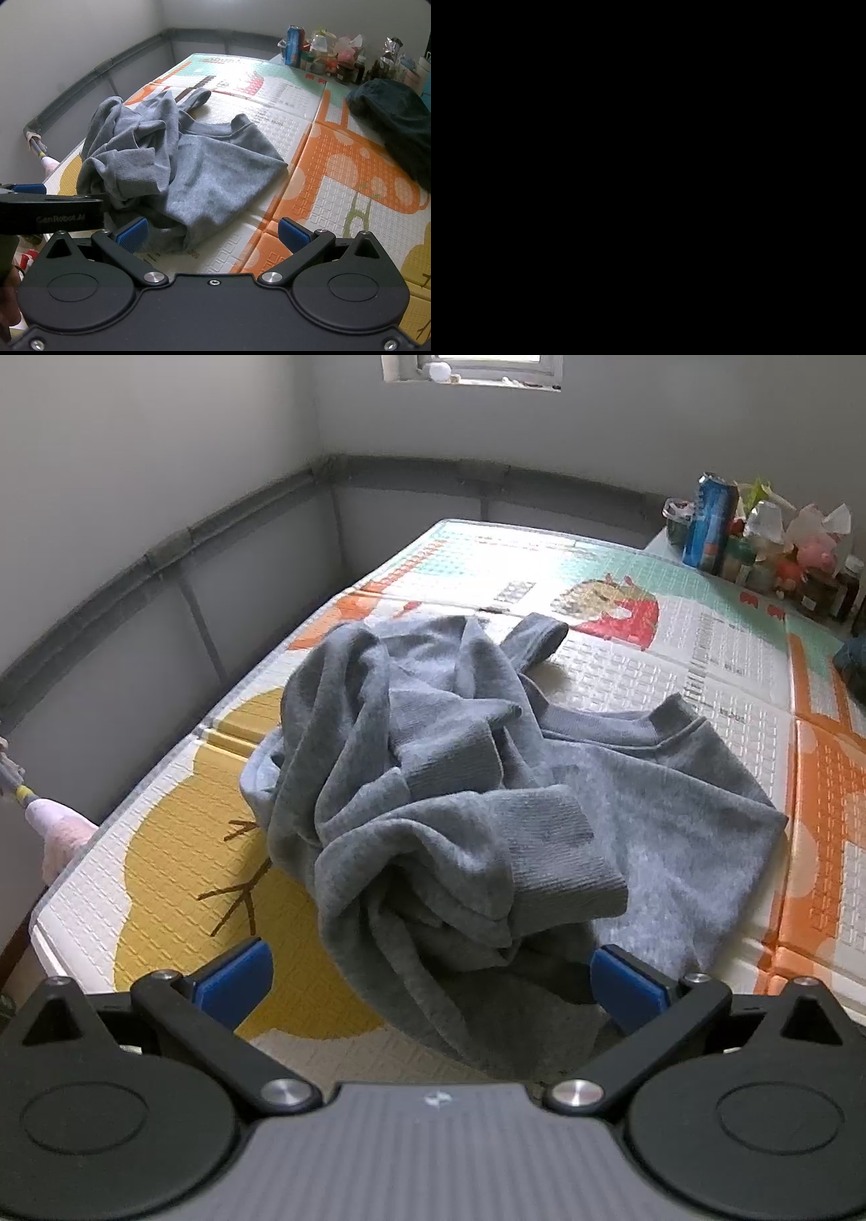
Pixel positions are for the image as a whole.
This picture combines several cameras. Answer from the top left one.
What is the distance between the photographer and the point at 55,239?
0.225ft

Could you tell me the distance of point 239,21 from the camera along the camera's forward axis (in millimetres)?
1200

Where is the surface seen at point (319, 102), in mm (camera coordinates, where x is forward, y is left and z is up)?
(497, -308, 192)

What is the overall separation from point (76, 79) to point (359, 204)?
5.127 feet

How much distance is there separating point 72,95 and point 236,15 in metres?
1.295

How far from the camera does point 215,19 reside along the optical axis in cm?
127.2

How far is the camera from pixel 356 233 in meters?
0.268

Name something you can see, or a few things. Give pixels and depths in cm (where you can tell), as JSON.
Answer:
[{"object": "dark green garment", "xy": [399, 126]}, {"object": "mat", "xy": [337, 194], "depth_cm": 32.1}]

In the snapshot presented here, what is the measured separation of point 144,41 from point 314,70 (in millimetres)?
1407

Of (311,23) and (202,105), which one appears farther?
(311,23)

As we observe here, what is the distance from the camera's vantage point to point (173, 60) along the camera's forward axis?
175.7 cm

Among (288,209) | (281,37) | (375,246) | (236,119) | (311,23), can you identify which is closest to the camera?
(375,246)

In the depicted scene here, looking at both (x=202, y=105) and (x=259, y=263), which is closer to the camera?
(x=259, y=263)

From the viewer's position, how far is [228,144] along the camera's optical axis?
38.3 cm

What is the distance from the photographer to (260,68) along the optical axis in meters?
0.637

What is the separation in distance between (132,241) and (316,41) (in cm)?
80.3

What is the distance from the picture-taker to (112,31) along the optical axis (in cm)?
109.5

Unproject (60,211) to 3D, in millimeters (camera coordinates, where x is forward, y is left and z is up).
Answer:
(120, 115, -31)
